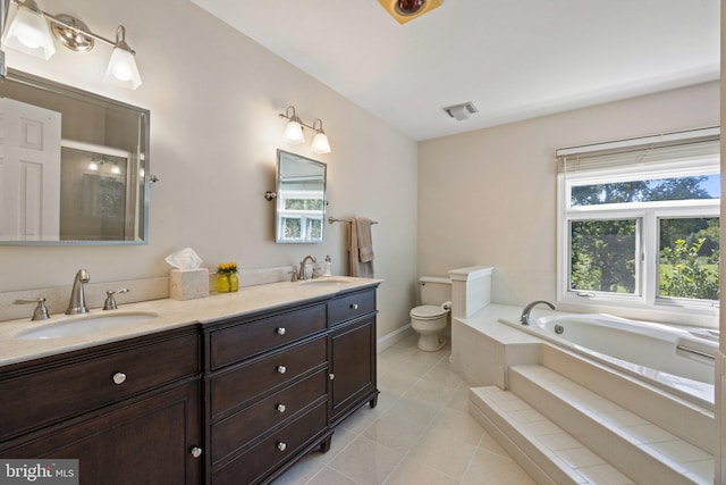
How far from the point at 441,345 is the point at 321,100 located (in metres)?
2.68

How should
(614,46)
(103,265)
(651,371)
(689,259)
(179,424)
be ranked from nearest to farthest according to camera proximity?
(179,424) → (103,265) → (651,371) → (614,46) → (689,259)

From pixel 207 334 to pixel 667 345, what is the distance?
2.84m

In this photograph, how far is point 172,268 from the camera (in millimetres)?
1434

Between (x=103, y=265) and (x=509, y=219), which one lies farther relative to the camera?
(x=509, y=219)

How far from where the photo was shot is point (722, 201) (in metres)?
0.96

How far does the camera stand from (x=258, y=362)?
49.3 inches

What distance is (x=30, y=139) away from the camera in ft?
3.51

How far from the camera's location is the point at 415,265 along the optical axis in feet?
12.1

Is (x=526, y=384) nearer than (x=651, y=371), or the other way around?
(x=651, y=371)

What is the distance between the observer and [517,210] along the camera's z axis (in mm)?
3031

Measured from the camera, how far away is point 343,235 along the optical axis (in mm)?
2566

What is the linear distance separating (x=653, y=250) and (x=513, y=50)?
205 cm

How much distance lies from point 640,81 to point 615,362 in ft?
7.06

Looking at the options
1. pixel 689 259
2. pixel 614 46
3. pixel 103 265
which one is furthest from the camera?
pixel 689 259

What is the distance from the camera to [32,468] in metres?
0.76

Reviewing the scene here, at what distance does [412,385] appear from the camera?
2387 millimetres

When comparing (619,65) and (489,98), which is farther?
(489,98)

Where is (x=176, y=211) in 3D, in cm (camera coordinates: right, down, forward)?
(-94, -15, 147)

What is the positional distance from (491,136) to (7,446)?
3.72 meters

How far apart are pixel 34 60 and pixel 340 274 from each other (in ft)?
6.65

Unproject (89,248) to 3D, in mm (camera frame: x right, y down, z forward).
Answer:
(-1139, 24, 1219)

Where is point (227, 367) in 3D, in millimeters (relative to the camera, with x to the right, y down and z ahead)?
(-529, 487, 1145)
